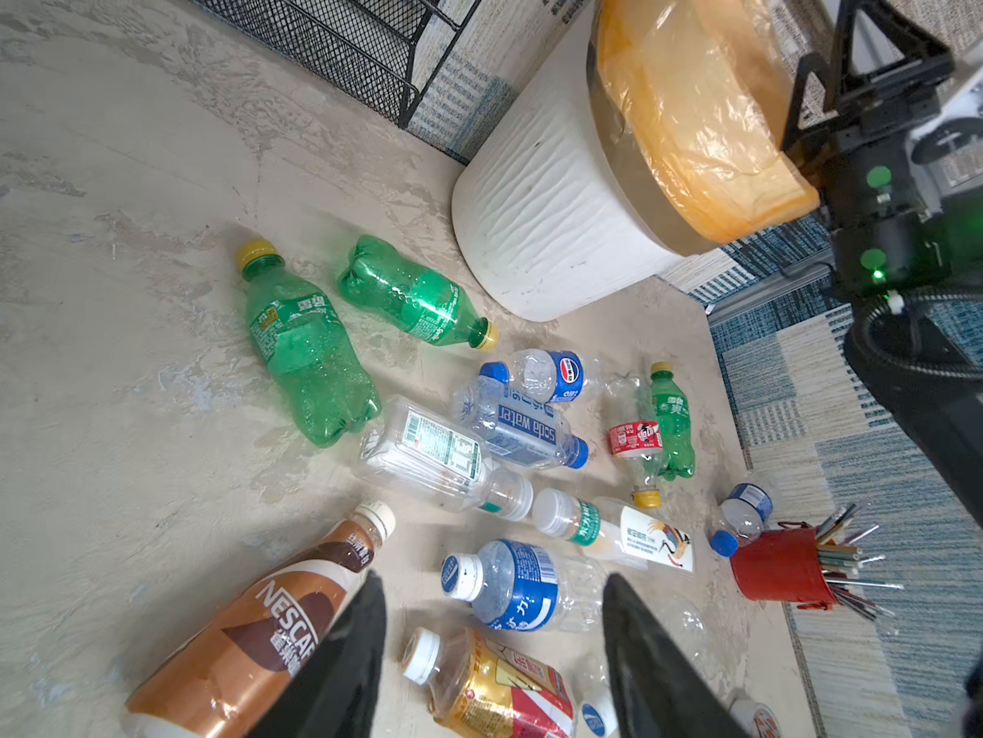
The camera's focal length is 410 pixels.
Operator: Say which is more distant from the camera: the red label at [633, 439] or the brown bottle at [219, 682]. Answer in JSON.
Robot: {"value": "red label"}
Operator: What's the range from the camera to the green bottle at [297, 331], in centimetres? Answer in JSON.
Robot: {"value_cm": 29.3}
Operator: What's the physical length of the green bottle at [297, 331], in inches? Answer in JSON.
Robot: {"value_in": 6.4}
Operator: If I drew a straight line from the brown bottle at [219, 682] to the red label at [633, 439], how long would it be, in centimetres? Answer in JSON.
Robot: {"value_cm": 43.7}
